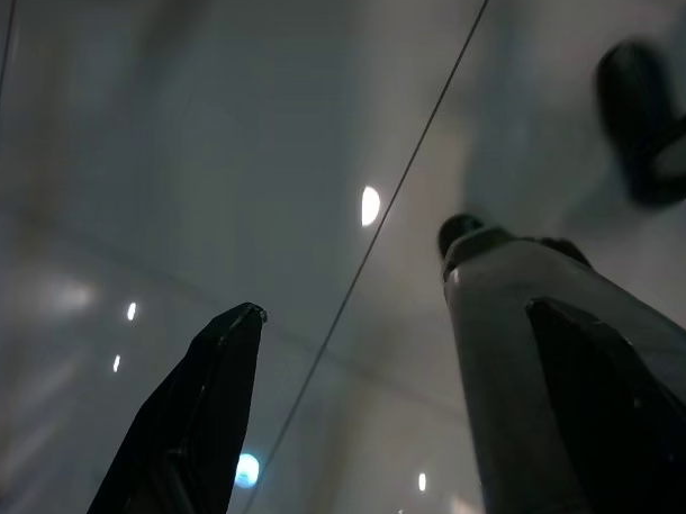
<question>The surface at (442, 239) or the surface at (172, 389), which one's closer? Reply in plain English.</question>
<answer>The closer one is the surface at (172, 389).</answer>
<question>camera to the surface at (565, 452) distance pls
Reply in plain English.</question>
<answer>The surface at (565, 452) sits about 4 inches away.</answer>
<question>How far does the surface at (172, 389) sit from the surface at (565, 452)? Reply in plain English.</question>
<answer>Just about 3 inches.</answer>
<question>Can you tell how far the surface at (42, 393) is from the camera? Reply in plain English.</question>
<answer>It's roughly 31 inches from the lens.</answer>
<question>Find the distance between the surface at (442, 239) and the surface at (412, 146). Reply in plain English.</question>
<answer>They're about 4 inches apart.</answer>
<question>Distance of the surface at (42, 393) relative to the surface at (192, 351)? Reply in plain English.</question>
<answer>About 34 inches, straight-line.</answer>
